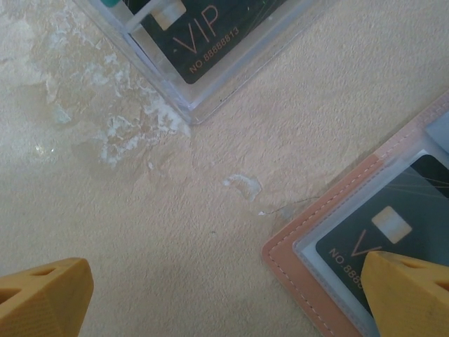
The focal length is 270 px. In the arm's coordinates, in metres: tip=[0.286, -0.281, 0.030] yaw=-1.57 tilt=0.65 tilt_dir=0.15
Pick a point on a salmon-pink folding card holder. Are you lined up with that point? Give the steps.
Salmon-pink folding card holder: at (291, 263)
Spot straight below the gripper: (228, 260)
Error right in the picture ≈ 0.024 m
Error up in the picture ≈ 0.000 m
Picture right, in the arm's axes = (cos(yaw), sin(yaw)) = (cos(-1.57), sin(-1.57)) = (0.001, -1.000)
Picture up, in the arm's axes = (-sin(yaw), cos(yaw)) = (1.000, 0.001)
Move = error right × picture right + error up × picture up = 0.024 × (0.001, -1.000) + 0.000 × (1.000, 0.001) = (0.000, -0.024) m
Goal = tip + move = (0.286, -0.281) + (0.000, -0.024) = (0.286, -0.305) m
Distance to move = √(0.000² + (-0.024)²) = 0.024 m
Lined up (within 0.02 m)? 0.024 ≥ 0.02, so no
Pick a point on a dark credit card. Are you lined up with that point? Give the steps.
Dark credit card: at (421, 200)
Spot straight below the gripper: (228, 260)
Error right in the picture ≈ 0.071 m
Error up in the picture ≈ 0.023 m
Picture right, in the arm's axes = (cos(yaw), sin(yaw)) = (cos(-1.57), sin(-1.57)) = (0.001, -1.000)
Picture up, in the arm's axes = (-sin(yaw), cos(yaw)) = (1.000, 0.001)
Move = error right × picture right + error up × picture up = 0.071 × (0.001, -1.000) + 0.023 × (1.000, 0.001) = (0.023, -0.071) m
Goal = tip + move = (0.286, -0.281) + (0.023, -0.071) = (0.309, -0.352) m
Distance to move = √(0.023² + (-0.071)²) = 0.075 m
Lined up (within 0.02 m)? 0.075 ≥ 0.02, so no
